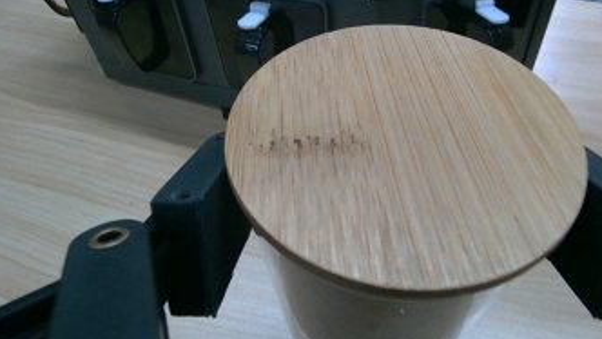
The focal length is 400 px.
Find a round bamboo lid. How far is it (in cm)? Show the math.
Location: (407, 156)
Edge pixels: (225, 139), (584, 179)
Size in pixels = √((584 - 225)² + (179 - 139)²) = 361 px
True size ≈ 6.4 cm
Distance = focal length · true size / size in pixels = 400 · 6.4 / 361 = 7.1 cm
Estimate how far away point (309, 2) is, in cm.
22.3
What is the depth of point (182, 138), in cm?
26.5
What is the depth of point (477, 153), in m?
0.072
